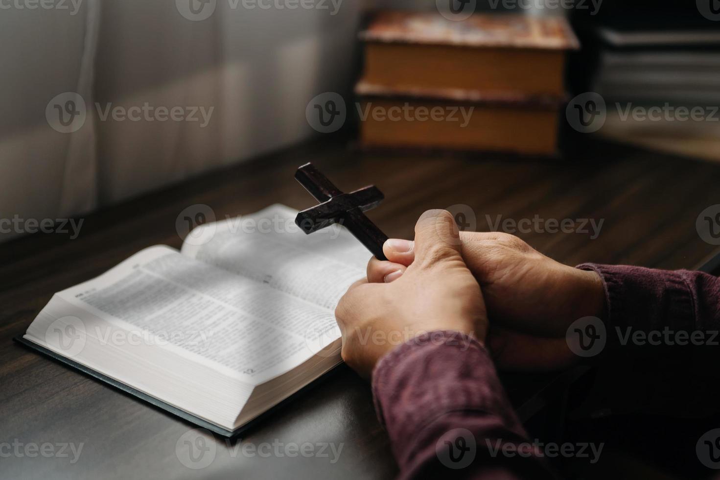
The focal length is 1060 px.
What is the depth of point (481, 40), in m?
1.117
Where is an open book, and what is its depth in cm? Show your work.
Location: (210, 317)
Endpoints: (20, 340), (363, 274)
Apparent span = sqrt((363 - 20)^2 + (340 - 274)^2) = 349 px
Physical span ≈ 24.9 cm
Distance from the camera = focal length * physical span / apparent span = 1060 * 24.9 / 349 = 75.6 cm
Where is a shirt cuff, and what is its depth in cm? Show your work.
Location: (437, 384)
Endpoints: (372, 388), (499, 381)
Apparent span = sqrt((499 - 372)^2 + (388 - 381)^2) = 127 px
Physical span ≈ 7.4 cm
Distance from the camera = focal length * physical span / apparent span = 1060 * 7.4 / 127 = 61.8 cm
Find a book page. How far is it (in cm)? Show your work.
Location: (204, 313)
Endpoints: (57, 294), (320, 346)
Apparent span = sqrt((320 - 57)^2 + (346 - 294)^2) = 268 px
Physical span ≈ 19.4 cm
Distance from the camera = focal length * physical span / apparent span = 1060 * 19.4 / 268 = 76.7 cm
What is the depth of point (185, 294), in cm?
79.2
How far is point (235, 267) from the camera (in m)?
0.840
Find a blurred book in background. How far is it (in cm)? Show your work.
Location: (463, 83)
Endpoints: (357, 85), (562, 81)
Apparent span = sqrt((562 - 357)^2 + (85 - 81)^2) = 205 px
Physical span ≈ 22.0 cm
Distance from the camera = focal length * physical span / apparent span = 1060 * 22.0 / 205 = 113.8 cm
